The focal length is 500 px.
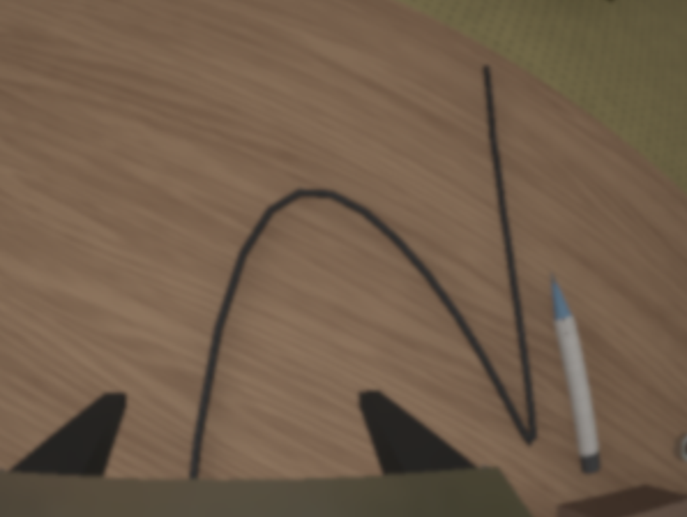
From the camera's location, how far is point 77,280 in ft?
0.76

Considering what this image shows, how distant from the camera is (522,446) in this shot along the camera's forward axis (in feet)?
0.83

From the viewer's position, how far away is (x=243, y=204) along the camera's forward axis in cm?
25.5

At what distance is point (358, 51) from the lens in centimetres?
29.2

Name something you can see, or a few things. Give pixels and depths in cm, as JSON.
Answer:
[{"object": "nut", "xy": [685, 446], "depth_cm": 27.4}, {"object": "marker", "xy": [575, 381], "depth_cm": 25.6}]

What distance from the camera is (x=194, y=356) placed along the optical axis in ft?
0.76

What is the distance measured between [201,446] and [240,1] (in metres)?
0.26

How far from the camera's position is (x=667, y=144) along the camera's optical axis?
1.29 m

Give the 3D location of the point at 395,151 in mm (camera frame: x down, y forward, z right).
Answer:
(-60, 278, 30)

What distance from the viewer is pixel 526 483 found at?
248 millimetres

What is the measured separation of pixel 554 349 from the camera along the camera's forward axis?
26.9 cm

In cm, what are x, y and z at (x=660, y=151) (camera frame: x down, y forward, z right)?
(-34.6, 127.3, 93.4)
